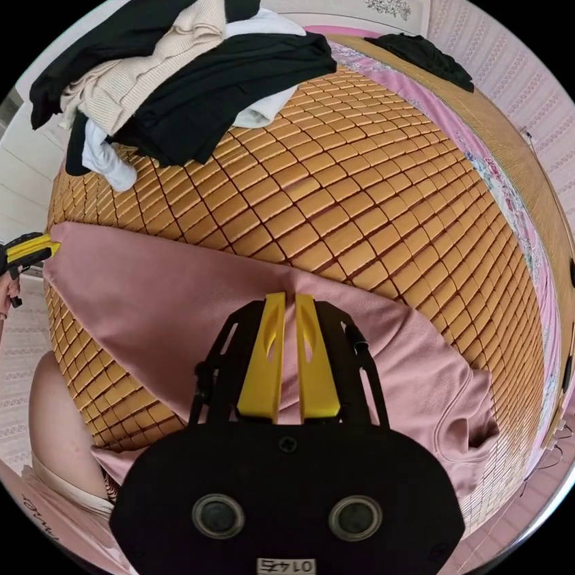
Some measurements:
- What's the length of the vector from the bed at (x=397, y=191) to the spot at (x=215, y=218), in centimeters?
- 20.4 cm
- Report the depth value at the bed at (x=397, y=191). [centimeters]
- 18.5 cm
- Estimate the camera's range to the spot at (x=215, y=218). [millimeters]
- 181 mm
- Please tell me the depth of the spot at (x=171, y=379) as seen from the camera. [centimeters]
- 15.4 cm
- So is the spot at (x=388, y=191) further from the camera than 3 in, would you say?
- yes
